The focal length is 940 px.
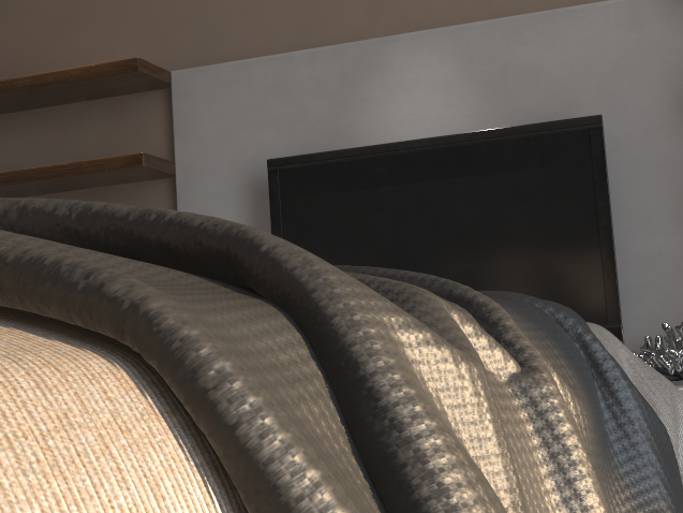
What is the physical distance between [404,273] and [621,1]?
2469mm

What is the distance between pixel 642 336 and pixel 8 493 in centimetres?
269

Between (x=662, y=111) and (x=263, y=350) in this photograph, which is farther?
(x=662, y=111)

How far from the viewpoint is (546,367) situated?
23.4 inches

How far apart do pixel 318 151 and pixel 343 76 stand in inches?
10.5

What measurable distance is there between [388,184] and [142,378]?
2623 mm

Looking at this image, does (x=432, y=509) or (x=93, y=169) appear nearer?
(x=432, y=509)

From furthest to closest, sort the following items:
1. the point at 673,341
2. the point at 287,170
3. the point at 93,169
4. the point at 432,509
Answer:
the point at 93,169 > the point at 287,170 > the point at 673,341 > the point at 432,509

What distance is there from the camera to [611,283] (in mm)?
2687

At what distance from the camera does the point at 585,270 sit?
107 inches

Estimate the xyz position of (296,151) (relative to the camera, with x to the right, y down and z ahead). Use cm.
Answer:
(-15, -36, 326)

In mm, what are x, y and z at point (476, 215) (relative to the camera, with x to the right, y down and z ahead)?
(413, -126, 2864)

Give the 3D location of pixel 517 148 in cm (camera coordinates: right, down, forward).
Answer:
(53, -33, 283)

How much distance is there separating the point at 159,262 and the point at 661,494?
1.37 ft

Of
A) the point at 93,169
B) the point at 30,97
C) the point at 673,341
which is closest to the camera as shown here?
the point at 673,341

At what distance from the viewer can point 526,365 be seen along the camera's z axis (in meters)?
0.59

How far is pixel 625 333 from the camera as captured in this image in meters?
2.80

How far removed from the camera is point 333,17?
3.29m

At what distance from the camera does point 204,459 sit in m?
0.37

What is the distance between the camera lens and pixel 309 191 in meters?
3.08

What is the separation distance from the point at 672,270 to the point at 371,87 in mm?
1164

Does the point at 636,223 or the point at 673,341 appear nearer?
the point at 673,341

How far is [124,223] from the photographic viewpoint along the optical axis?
20.3 inches
